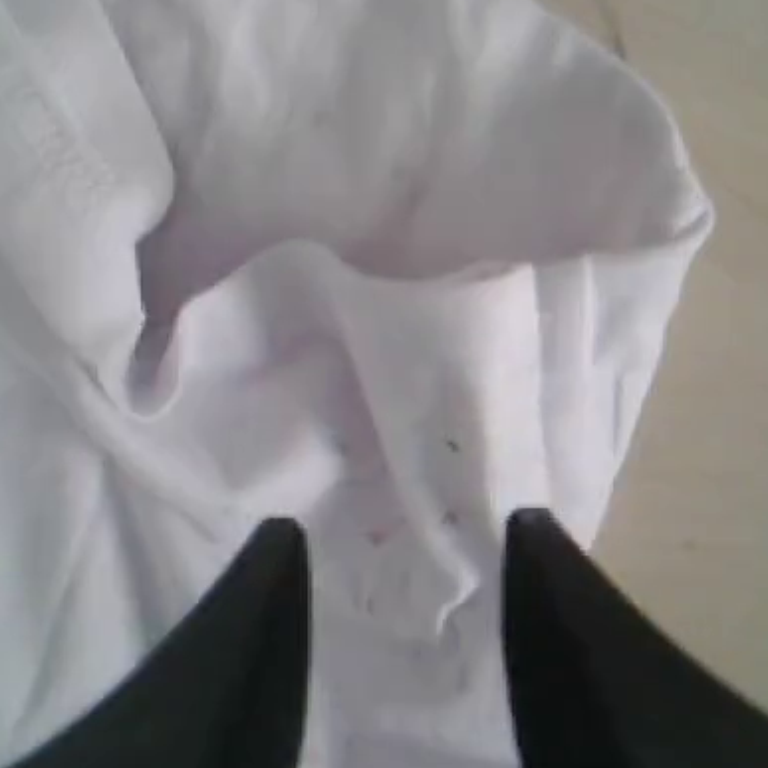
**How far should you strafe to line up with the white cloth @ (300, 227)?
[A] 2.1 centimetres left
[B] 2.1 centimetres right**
A

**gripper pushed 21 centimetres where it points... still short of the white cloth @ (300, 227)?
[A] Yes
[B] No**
B

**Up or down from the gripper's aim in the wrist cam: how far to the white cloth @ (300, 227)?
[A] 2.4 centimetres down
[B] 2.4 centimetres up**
B

